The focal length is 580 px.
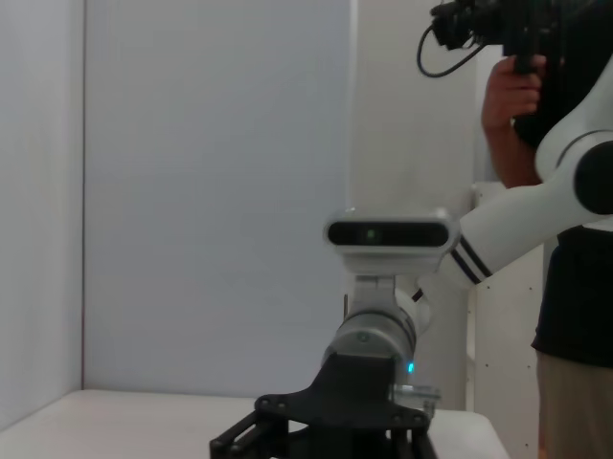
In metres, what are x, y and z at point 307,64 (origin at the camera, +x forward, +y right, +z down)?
(0.782, 0.011, -0.225)

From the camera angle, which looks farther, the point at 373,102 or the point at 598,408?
the point at 373,102

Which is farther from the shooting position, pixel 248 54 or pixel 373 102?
pixel 373 102

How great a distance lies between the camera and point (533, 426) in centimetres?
168.9

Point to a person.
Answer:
(565, 240)

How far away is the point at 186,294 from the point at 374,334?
448 millimetres

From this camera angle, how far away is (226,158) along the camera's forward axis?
80.0cm

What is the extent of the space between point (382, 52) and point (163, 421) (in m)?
1.188

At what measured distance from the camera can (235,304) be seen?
0.808 meters

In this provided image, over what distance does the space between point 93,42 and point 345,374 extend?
0.645 m

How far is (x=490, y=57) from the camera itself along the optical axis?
64.08 inches

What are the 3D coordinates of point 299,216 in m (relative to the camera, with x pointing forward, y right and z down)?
(0.792, -0.001, -0.021)

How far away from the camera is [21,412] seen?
0.700 meters

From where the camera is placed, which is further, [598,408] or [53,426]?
[598,408]

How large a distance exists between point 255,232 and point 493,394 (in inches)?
46.90

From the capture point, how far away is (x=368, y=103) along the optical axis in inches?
62.47

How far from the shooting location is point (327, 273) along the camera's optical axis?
79.2cm

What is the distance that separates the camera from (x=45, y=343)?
744 millimetres
